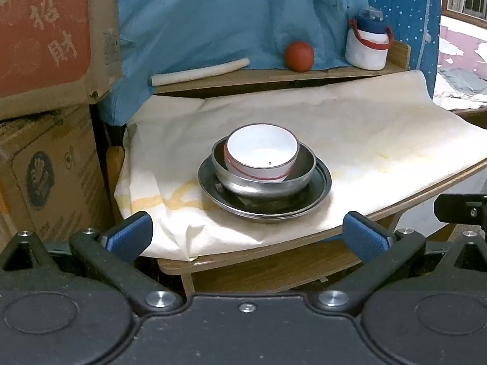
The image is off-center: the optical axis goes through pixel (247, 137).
Question: Assuming the axes x right, y down, z forward, what is the location of the white roll in inches relative to the camera?
Answer: -3.9, -6.3, 24.6

Question: Provide the 3D position vector of the red ball in the camera's frame, axes x right, y down, z forward, in inches.
Answer: 4.8, -8.2, 26.2

